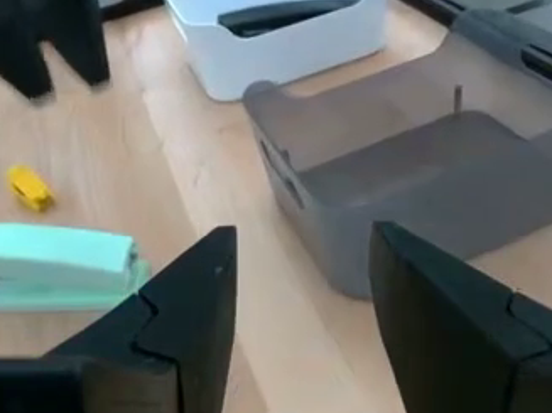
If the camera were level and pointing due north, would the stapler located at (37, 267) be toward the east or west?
west

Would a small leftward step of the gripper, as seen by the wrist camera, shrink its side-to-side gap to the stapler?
yes

